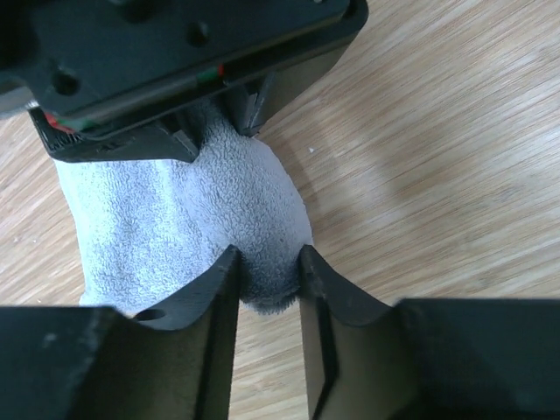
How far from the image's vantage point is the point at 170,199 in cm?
17.1

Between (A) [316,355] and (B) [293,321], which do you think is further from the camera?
(B) [293,321]

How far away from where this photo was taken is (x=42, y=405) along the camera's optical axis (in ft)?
0.092

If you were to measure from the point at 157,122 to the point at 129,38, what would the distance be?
0.025m

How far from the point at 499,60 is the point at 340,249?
0.098m

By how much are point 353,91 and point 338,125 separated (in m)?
0.016

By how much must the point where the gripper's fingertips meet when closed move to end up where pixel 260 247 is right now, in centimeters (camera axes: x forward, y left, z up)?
(-1.7, 0.5, 0.5)

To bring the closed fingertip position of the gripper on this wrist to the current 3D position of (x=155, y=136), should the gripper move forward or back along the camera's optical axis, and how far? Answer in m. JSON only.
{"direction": "back", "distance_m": 0.069}

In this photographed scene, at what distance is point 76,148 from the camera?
67 millimetres

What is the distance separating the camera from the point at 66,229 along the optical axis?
0.226 meters

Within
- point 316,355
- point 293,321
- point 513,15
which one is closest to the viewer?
point 316,355

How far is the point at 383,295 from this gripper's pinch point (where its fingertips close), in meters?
0.052

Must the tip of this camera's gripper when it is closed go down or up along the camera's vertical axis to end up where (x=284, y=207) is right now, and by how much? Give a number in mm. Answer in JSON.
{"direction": "up", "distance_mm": 20}

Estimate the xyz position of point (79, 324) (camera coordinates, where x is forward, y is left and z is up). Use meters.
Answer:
(0.033, 0.019, -0.011)

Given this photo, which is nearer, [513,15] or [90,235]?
[513,15]

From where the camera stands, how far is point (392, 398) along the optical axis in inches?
1.66

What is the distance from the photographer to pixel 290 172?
0.542 ft

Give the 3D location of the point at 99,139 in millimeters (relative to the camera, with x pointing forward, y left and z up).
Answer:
(65, 35, 14)

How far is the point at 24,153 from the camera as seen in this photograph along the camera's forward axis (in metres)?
0.238

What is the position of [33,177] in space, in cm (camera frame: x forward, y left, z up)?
(23.6, 17.2, 2.4)

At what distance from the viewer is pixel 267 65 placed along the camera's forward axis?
64mm

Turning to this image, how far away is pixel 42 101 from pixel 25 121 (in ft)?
0.788

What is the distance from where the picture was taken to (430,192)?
142 millimetres

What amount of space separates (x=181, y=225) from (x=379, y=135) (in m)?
0.103

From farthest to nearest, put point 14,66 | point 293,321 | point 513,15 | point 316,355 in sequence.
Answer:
point 293,321 > point 513,15 > point 316,355 > point 14,66

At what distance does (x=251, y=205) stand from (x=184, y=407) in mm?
81

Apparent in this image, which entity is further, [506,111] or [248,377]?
[248,377]
